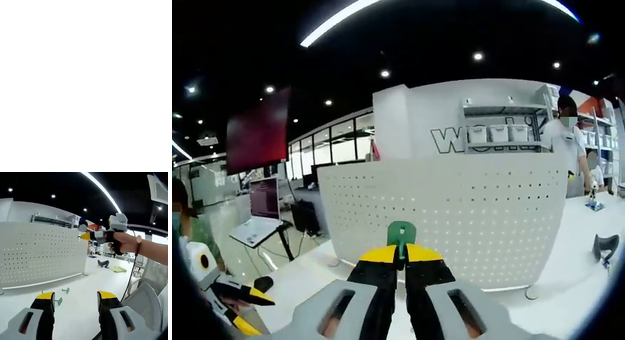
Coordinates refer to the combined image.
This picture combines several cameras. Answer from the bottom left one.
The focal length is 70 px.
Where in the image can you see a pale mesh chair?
(146,287)

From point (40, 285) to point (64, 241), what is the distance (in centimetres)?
33.0

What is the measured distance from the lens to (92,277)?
62.5cm

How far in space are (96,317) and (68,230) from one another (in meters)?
0.53

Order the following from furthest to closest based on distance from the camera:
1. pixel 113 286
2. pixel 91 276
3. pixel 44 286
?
1. pixel 91 276
2. pixel 113 286
3. pixel 44 286

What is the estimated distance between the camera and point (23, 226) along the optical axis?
0.26 metres

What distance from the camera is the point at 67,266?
540mm

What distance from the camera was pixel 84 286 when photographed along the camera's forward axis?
18.27 inches

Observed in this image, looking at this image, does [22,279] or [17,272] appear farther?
[22,279]

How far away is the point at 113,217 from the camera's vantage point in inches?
9.10

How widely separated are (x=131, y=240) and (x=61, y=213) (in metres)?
3.47

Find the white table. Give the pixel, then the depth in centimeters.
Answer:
[80,319], 20.8 centimeters

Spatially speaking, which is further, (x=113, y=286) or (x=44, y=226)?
(x=113, y=286)

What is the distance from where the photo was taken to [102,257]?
6.153 feet

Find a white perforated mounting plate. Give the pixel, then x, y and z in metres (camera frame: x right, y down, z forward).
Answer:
(36, 256), at (-0.262, 0.000, 0.351)

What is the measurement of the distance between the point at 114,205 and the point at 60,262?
2743 millimetres

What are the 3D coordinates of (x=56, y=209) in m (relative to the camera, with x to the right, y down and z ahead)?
(-1.143, -2.027, 2.607)

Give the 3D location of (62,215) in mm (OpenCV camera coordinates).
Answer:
(-932, -1884, 2924)

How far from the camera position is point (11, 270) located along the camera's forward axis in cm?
24.2

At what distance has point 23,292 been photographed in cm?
26.1
